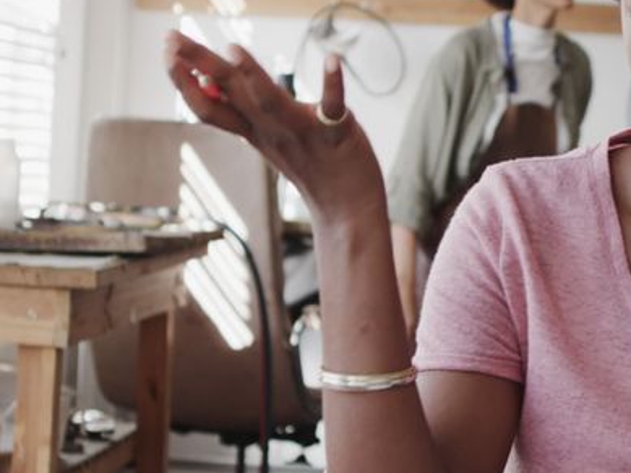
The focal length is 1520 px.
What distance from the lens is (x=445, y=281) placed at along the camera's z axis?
1.36 meters

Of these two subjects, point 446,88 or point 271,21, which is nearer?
point 446,88

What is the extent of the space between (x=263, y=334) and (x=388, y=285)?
7.67 ft

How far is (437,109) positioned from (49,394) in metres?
1.49

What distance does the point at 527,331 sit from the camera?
4.34ft

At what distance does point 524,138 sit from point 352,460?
2565 mm

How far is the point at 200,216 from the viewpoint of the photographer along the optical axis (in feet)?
12.2

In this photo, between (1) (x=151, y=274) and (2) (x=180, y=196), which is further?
(2) (x=180, y=196)

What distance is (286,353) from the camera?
3611 millimetres

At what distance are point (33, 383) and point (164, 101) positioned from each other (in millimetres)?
2935

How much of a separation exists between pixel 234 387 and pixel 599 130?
201 cm

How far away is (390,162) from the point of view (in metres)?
5.29

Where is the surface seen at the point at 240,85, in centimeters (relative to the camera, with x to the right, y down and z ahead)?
(-5, -10, 106)

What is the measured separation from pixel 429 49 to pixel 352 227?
4.14m

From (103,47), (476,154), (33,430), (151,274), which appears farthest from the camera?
(103,47)

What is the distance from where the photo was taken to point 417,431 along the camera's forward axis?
120cm

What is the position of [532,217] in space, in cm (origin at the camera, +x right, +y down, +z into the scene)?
(20, -2, 138)

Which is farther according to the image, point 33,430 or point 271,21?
point 271,21

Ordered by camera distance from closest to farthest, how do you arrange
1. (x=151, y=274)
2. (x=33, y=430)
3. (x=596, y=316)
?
(x=596, y=316), (x=33, y=430), (x=151, y=274)

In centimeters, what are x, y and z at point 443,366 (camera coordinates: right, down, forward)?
(11, 11, 130)

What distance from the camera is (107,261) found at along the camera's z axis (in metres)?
2.52

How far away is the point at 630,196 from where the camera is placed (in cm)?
143

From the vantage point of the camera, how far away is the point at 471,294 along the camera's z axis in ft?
4.37
